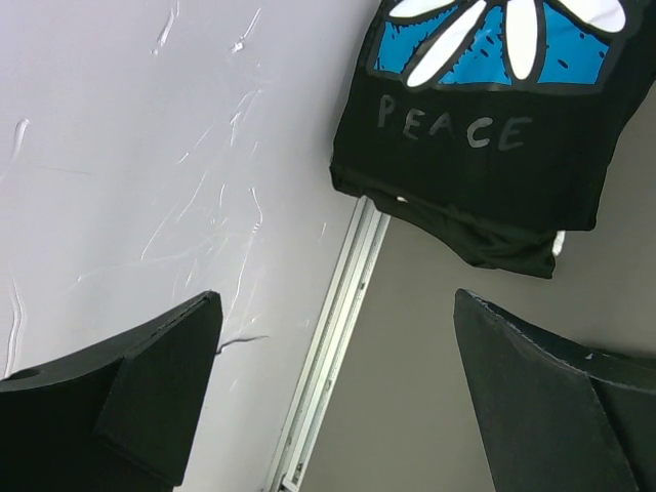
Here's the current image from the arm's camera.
Length of the straight line joining the spot at (242, 390) and the spot at (299, 98)?
A: 8 inches
B: 12 inches
C: 5 inches
-> B
For the spot at (60, 276) and the spot at (125, 469), whose distance to the camera is larger?
A: the spot at (125, 469)
B: the spot at (60, 276)
-> B
Depth of the spot at (431, 321) from the viewer?
A: 67 inches
B: 32 inches
C: 16 inches
-> C
